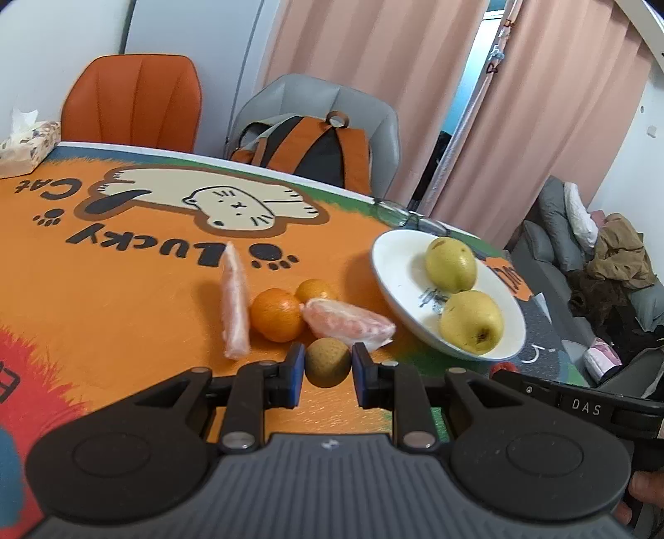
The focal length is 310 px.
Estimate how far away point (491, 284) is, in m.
0.370
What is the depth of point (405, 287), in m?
0.345
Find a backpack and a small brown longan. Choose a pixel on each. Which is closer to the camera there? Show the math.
Backpack: pixel (328, 152), depth ≈ 72.3 cm
Small brown longan: pixel (328, 356), depth ≈ 13.0 cm
Comparison: 13.0 < 72.3
Answer: small brown longan
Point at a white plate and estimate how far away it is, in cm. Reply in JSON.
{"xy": [397, 251], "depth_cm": 36.6}
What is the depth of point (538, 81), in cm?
118.1
